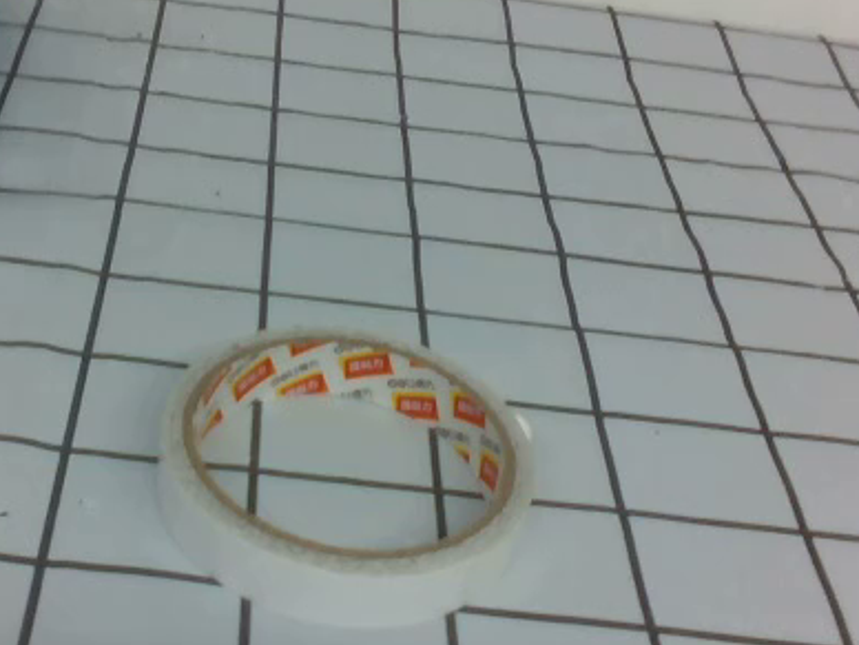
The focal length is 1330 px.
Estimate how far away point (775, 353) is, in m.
0.42
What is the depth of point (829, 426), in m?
0.40
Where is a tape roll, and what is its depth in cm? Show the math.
Position in the image: (288, 575)
Endpoints: (159, 466), (530, 491)
Apparent size = √((530 - 159)² + (491 - 466)²) = 372 px
Physical size ≈ 9.2 cm
Depth = focal length · physical size / apparent size = 1330 · 9.2 / 372 = 32.9 cm
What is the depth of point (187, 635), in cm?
30.8
